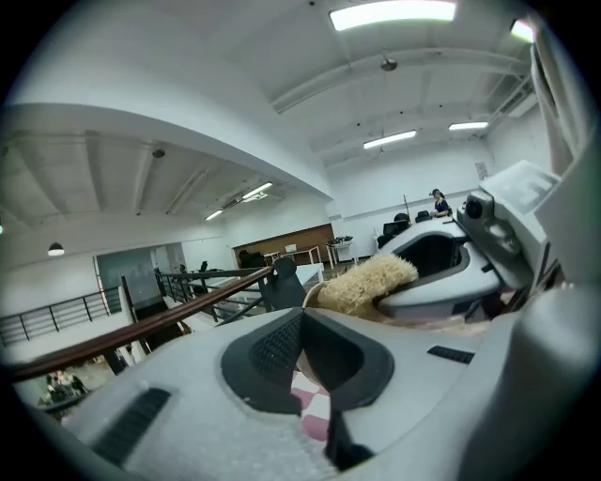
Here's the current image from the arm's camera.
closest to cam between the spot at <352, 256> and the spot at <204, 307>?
spot at <204, 307>
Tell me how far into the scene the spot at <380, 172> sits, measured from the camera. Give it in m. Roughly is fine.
3.8
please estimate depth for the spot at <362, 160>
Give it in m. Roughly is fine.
3.9
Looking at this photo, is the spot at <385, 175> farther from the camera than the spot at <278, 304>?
Yes.
